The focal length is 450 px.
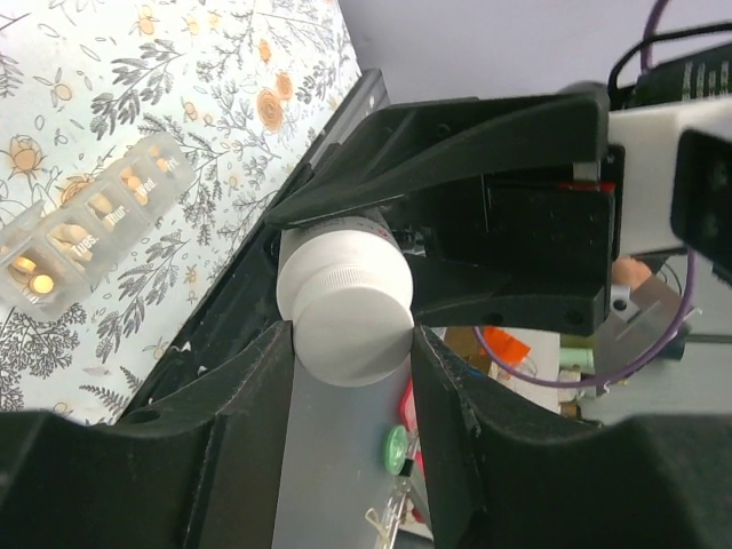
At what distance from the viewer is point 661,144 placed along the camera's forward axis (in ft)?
0.509

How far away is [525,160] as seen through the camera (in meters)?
0.158

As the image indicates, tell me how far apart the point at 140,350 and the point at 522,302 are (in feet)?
0.834

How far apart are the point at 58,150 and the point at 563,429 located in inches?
11.85

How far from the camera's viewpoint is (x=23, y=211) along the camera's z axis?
0.244 meters

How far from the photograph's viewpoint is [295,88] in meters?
0.481

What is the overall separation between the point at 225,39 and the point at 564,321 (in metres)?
0.362

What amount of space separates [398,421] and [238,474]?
70.3 centimetres

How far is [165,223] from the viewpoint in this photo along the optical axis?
0.329 metres

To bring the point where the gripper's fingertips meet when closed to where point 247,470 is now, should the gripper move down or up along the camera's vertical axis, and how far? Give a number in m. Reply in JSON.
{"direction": "down", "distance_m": 0.019}

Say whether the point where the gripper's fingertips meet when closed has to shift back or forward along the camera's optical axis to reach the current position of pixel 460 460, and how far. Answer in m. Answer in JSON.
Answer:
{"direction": "back", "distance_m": 0.068}

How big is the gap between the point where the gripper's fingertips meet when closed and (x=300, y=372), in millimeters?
356

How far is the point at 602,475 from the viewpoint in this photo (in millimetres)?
41

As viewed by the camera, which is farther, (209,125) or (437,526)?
(209,125)

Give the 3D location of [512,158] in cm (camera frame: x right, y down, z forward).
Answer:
(5.5, -4.3, 15.9)

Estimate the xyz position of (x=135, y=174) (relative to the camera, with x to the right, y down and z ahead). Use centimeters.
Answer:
(-14.1, -6.6, 28.3)

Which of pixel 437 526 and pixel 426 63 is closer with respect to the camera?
pixel 437 526

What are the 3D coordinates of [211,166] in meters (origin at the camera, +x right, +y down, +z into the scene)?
(-0.121, -0.093, 0.369)

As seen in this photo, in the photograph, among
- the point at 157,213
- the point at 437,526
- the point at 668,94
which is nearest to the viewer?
the point at 437,526

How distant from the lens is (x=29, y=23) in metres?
0.248

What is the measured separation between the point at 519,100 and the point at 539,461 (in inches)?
5.67

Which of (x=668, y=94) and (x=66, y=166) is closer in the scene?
(x=668, y=94)

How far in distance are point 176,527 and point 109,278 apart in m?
0.269

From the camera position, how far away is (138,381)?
0.308 meters

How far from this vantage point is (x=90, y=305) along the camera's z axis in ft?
0.915

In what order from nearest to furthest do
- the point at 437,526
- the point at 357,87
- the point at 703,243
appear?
the point at 437,526 → the point at 703,243 → the point at 357,87

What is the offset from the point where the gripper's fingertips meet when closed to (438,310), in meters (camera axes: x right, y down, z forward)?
(0.037, -0.004, 0.044)
